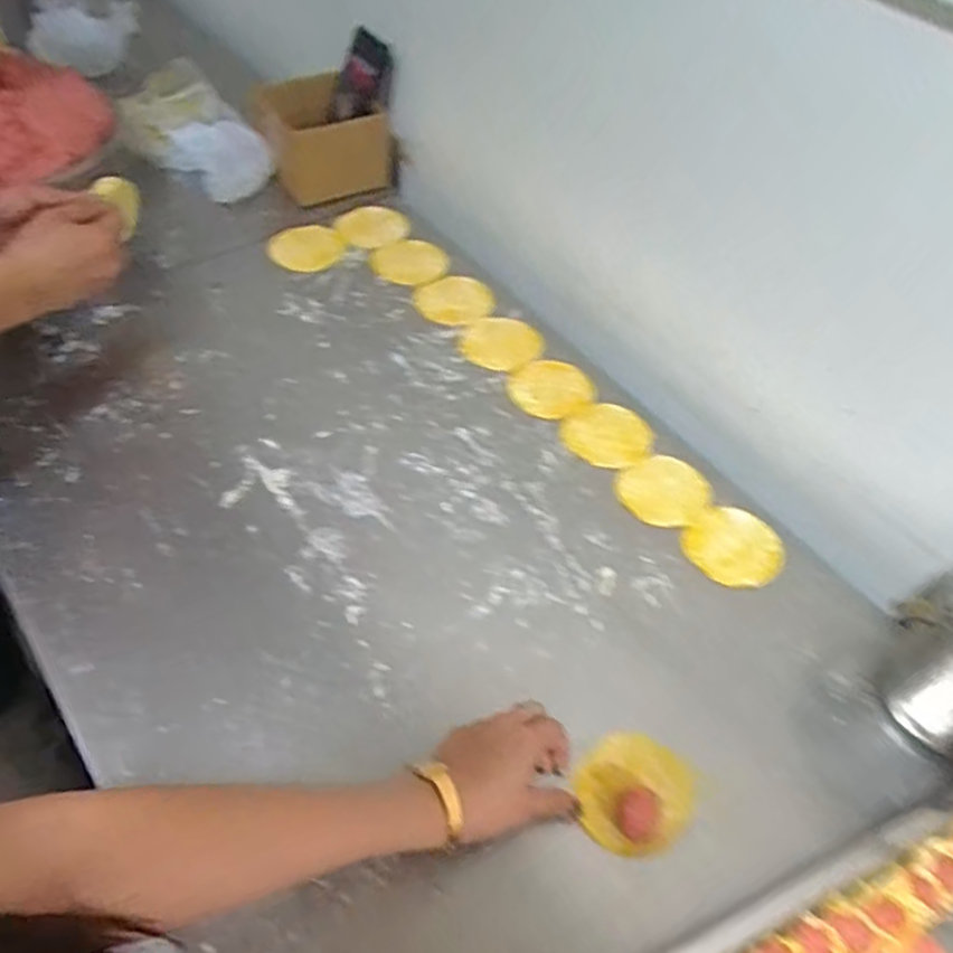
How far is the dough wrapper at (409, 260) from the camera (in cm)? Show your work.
Endpoints: (376, 274), (444, 251)
Real size ≈ 8.9 cm
Size in the image = √((444 - 376)² + (274 - 251)²) = 72 px
Focal length ≈ 730 px
Depth = focal length × real size / size in the image = 730 × 8.9 / 72 = 90.2 cm
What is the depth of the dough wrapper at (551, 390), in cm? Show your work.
Endpoints: (506, 389), (595, 389)
Real size ≈ 9.6 cm
Size in the image = 595 - 506 = 89 px
Depth = focal length × real size / size in the image = 730 × 9.6 / 89 = 78.7 cm
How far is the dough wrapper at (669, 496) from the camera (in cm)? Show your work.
Endpoints: (614, 489), (712, 489)
Real size ≈ 9.6 cm
Size in the image = 712 - 614 = 98 px
Depth = focal length × real size / size in the image = 730 × 9.6 / 98 = 71.5 cm
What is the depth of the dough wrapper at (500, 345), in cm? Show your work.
Endpoints: (459, 338), (543, 351)
Real size ≈ 9.6 cm
Size in the image = √((543 - 459)² + (351 - 338)²) = 85 px
Depth = focal length × real size / size in the image = 730 × 9.6 / 85 = 82.4 cm
